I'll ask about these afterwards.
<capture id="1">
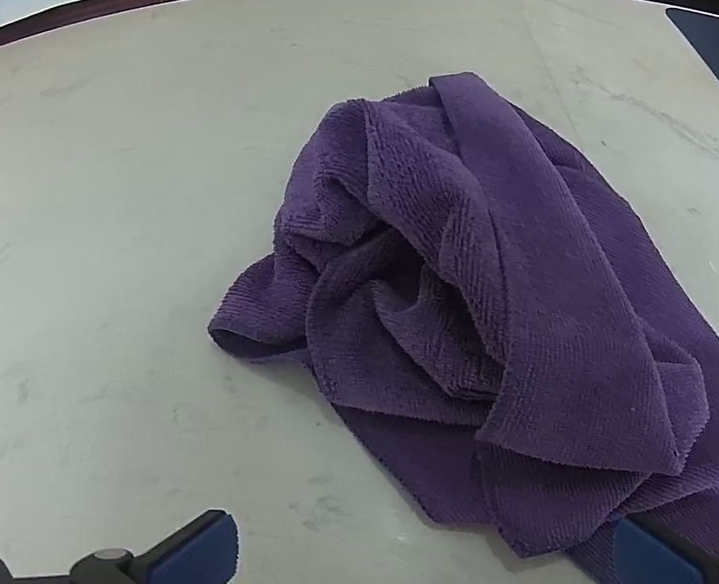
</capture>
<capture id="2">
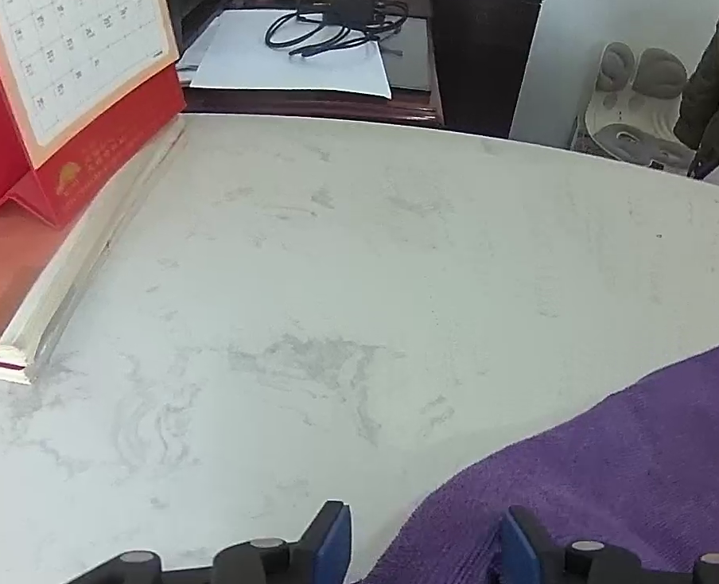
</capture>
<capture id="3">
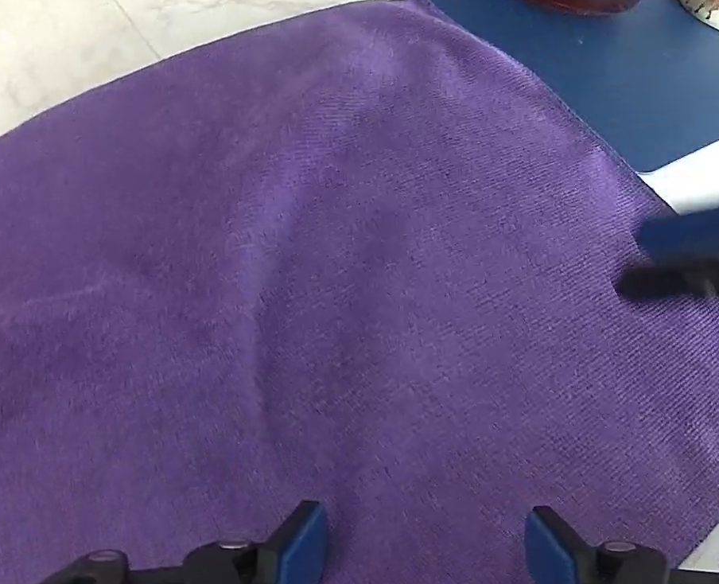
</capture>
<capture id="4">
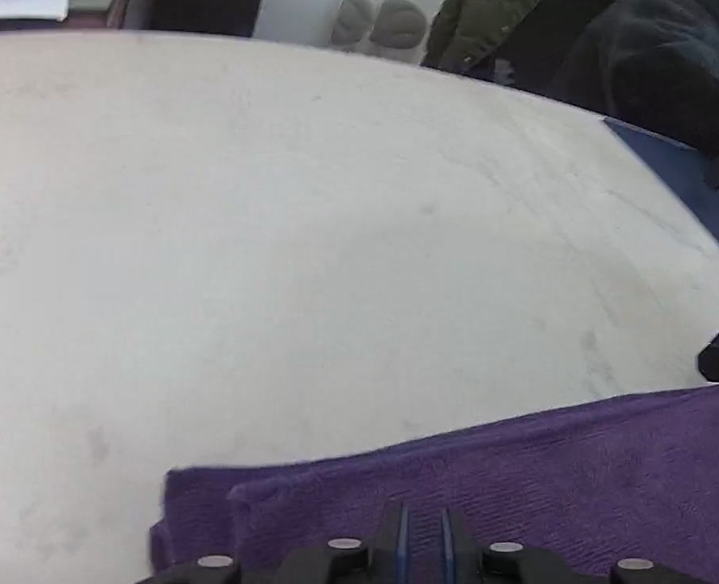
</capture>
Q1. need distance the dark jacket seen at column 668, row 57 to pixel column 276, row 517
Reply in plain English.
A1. Taking depth into account, the dark jacket seen at column 668, row 57 and pixel column 276, row 517 are 806mm apart.

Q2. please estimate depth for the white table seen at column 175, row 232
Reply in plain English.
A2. The white table seen at column 175, row 232 sits 262mm from the camera.

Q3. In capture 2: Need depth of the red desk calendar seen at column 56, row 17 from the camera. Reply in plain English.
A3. The red desk calendar seen at column 56, row 17 has a depth from the camera of 297mm.

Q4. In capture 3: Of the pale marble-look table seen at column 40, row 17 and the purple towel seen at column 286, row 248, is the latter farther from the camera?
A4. Nope

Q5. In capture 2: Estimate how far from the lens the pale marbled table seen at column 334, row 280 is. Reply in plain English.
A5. The z-distance from the camera to the pale marbled table seen at column 334, row 280 is 360mm.

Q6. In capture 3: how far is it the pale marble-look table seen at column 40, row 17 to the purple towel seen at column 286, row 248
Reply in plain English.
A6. The straight-line distance between the pale marble-look table seen at column 40, row 17 and the purple towel seen at column 286, row 248 is 244mm.

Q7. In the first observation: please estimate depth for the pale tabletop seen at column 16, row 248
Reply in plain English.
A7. The scene depth at the pale tabletop seen at column 16, row 248 is 317mm.

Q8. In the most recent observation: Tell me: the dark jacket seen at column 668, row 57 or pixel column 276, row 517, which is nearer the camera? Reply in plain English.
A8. Depth-wise, of the dark jacket seen at column 668, row 57 and pixel column 276, row 517, the nearer is pixel column 276, row 517.

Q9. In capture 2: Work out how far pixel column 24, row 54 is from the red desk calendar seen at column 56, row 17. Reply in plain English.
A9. The distance from pixel column 24, row 54 to the red desk calendar seen at column 56, row 17 is 33mm.

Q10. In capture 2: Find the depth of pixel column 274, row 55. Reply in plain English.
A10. From the look of it, pixel column 274, row 55 is 660mm from the camera.

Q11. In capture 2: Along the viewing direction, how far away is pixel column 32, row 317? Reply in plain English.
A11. The distance between the camera and pixel column 32, row 317 comes out to 284mm.

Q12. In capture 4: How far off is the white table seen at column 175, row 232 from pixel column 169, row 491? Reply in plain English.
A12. Measured in 3D, the distance from pixel column 169, row 491 to the white table seen at column 175, row 232 is 138mm.

